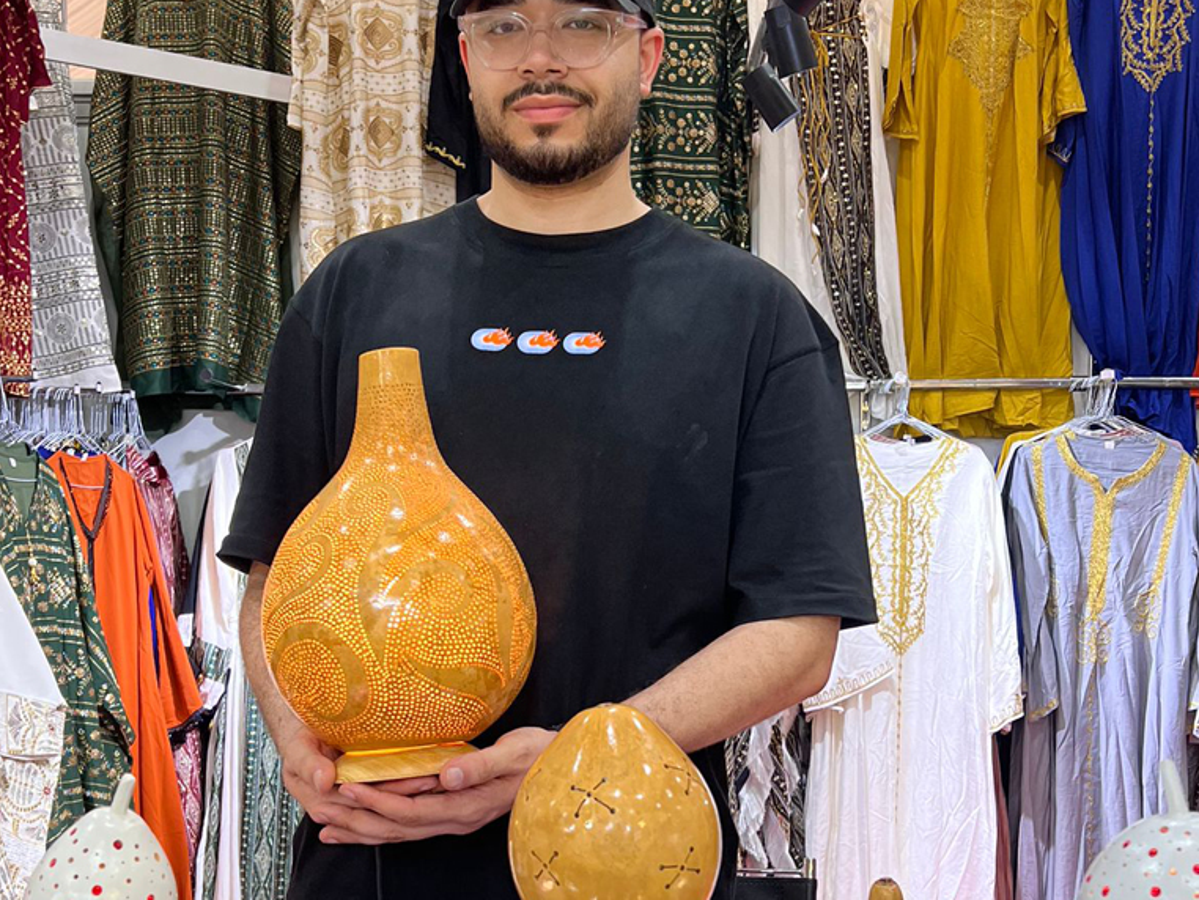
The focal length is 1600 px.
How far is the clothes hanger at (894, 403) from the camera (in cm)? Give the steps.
Opposite edges: (862, 434), (948, 434)
Real size ≈ 18.9 cm
Size in pixels = 948 - 862 = 86 px
Depth = focal length * real size / size in pixels = 1600 * 18.9 / 86 = 351.6 cm
